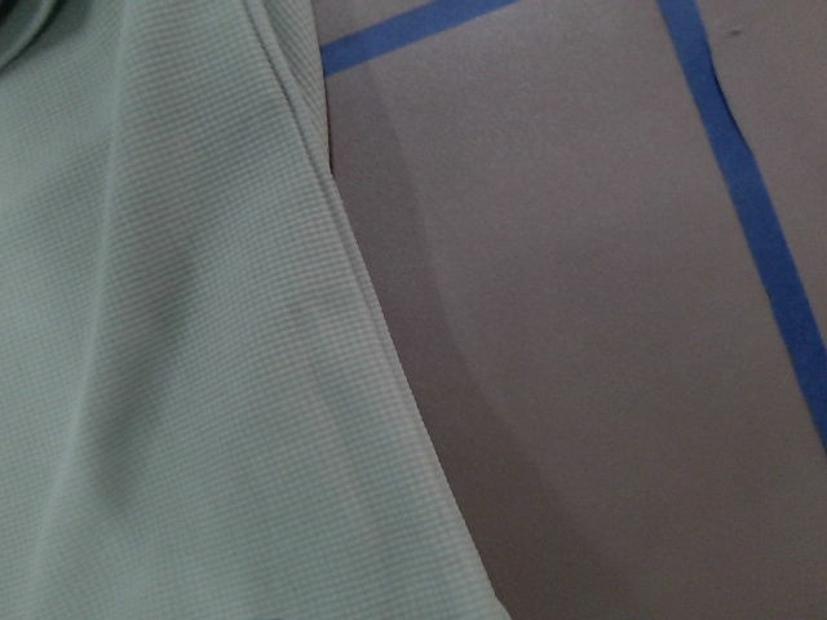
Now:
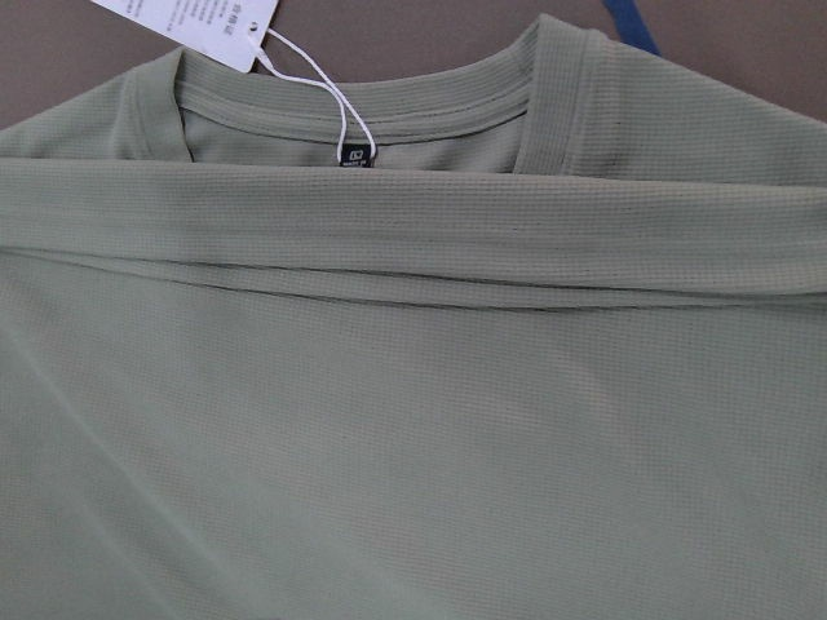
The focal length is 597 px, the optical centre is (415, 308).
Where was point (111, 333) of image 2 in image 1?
out of view
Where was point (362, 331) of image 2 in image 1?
out of view
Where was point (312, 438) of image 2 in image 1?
out of view
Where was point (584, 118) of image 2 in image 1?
out of view
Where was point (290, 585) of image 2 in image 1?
out of view
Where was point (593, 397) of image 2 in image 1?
out of view
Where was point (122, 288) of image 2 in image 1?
out of view
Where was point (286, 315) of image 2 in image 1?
out of view
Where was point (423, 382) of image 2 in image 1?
out of view
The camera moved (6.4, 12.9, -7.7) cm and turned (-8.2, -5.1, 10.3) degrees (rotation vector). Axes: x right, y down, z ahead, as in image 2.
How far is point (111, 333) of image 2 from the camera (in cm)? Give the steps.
In image 1: out of view, so can't triangulate
Depth by eye ≈ 29.8 cm
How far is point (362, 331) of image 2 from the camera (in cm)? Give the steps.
In image 1: out of view, so can't triangulate
Depth by eye ≈ 27.3 cm
